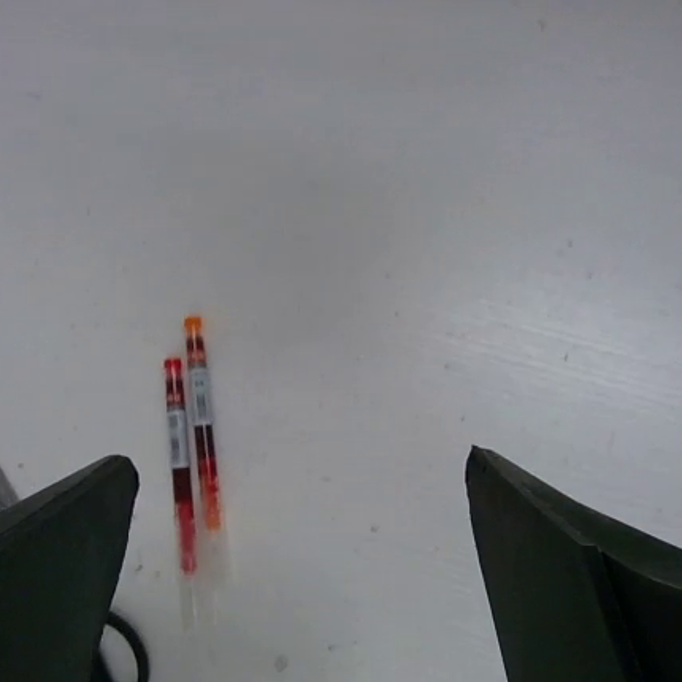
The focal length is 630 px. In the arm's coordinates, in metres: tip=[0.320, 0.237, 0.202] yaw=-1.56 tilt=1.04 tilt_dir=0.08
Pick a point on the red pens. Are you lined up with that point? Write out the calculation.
Red pens: at (181, 467)
Spot straight below the gripper: (353, 477)
Gap right in the picture ≈ -0.089 m
Gap up in the picture ≈ 0.007 m
Picture right, in the arm's axes = (cos(yaw), sin(yaw)) = (cos(-1.56), sin(-1.56)) = (0.011, -1.000)
Picture up, in the arm's axes = (-sin(yaw), cos(yaw)) = (1.000, 0.011)
Move = gap right * picture right + gap up * picture up = -0.089 * (0.011, -1.000) + 0.007 * (1.000, 0.011) = (0.006, 0.089) m
Target = tip + move = (0.320, 0.237) + (0.006, 0.089) = (0.326, 0.326) m
Distance to move = sqrt(0.006^2 + 0.089^2) = 0.089 m
Lined up (within 0.02 m)? 0.089 >= 0.02, so no
